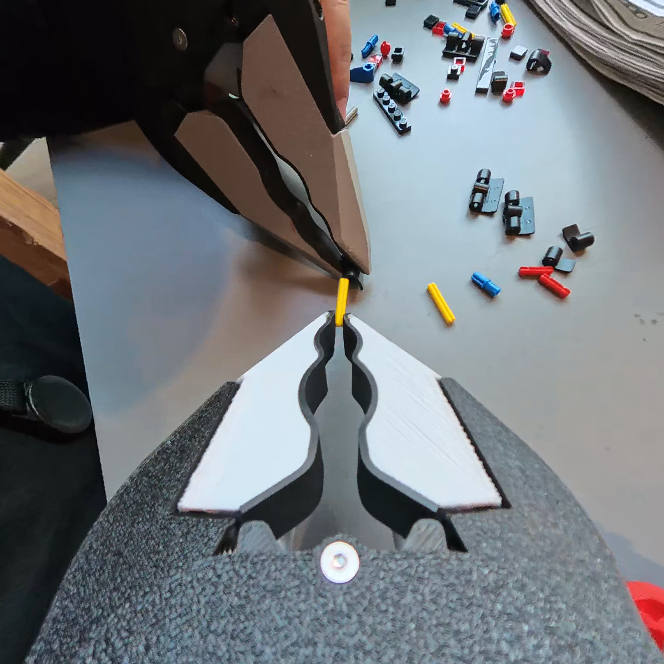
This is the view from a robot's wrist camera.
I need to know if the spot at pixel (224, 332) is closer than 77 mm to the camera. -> No
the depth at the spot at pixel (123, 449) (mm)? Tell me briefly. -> Maybe 167 mm.
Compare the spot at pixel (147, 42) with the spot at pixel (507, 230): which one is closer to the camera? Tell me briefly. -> Pretty sure it's the spot at pixel (147, 42).
